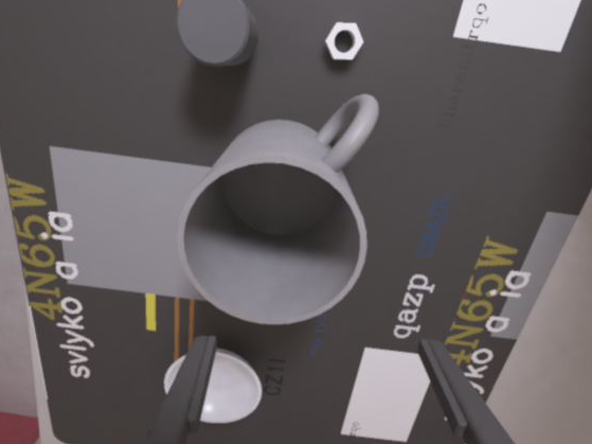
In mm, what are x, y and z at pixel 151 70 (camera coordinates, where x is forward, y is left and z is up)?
(228, 94, 99)

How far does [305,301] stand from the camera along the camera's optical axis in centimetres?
19.1

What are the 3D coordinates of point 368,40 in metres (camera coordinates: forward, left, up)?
(0.223, -0.044, 0.113)

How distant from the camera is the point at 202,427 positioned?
36.6 centimetres

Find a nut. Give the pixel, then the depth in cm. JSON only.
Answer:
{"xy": [355, 36], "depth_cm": 21.2}

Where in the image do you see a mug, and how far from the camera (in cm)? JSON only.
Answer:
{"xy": [279, 219], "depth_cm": 26.7}

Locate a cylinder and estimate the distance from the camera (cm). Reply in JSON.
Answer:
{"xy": [216, 25], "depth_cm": 17.1}

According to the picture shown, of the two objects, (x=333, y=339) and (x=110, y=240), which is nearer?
(x=110, y=240)

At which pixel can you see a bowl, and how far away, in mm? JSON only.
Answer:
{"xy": [226, 388], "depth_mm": 338}

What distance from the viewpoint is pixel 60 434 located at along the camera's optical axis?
0.372 metres

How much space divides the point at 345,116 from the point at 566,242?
0.679 ft

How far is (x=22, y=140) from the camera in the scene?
0.246 meters

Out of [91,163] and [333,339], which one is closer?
[91,163]

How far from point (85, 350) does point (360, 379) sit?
256 mm

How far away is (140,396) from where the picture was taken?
1.143ft

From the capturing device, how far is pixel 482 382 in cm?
33.9

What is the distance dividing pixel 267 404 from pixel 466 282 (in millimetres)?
217

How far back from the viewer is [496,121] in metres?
0.243

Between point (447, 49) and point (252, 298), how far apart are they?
192 mm

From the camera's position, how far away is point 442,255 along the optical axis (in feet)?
0.935
